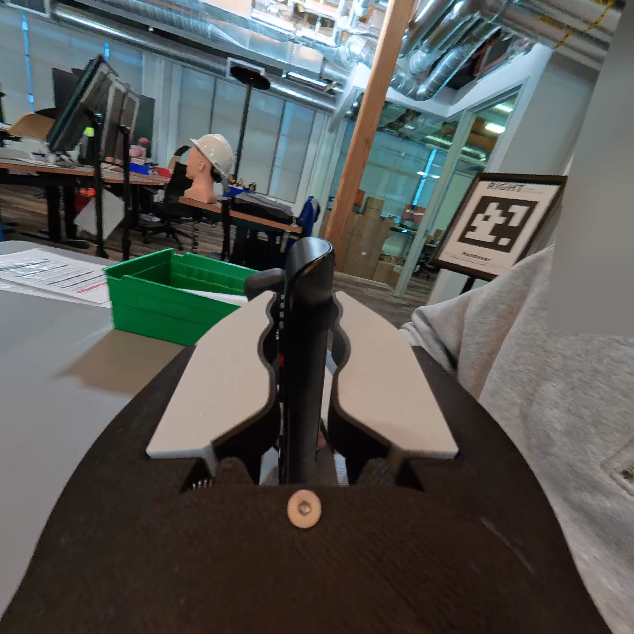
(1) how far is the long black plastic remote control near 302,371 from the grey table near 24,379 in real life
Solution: 39.7 centimetres
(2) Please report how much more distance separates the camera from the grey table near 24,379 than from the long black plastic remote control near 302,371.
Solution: 20.3 centimetres
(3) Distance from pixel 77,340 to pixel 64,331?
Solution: 3.2 centimetres
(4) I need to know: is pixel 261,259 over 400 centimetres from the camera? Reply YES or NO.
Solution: NO
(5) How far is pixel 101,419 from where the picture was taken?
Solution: 30.9 centimetres
